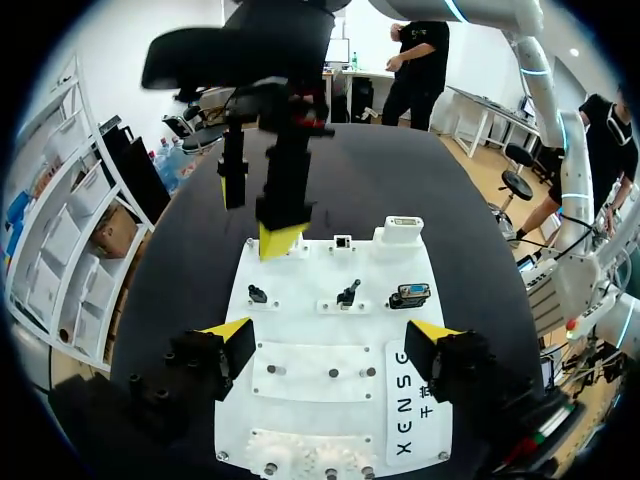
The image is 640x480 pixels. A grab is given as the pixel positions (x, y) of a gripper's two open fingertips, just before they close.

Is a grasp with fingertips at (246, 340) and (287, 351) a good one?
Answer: No

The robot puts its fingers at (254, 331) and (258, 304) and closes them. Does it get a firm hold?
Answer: No

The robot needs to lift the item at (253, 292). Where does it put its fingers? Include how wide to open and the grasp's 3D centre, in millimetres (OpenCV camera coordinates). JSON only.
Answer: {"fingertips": [[259, 314], [265, 288]], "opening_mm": 32, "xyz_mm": [-76, 64, 223]}

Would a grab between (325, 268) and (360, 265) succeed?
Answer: No

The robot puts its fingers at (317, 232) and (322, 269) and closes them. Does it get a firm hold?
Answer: No

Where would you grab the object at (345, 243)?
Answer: [[325, 249], [359, 249]]

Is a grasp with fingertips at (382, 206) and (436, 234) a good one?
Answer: No

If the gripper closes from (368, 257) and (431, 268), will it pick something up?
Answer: No

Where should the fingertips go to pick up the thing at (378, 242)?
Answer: [[364, 232], [431, 243]]

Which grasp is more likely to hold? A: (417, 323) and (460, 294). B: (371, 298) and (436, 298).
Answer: B

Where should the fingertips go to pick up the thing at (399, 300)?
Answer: [[379, 301], [430, 300]]

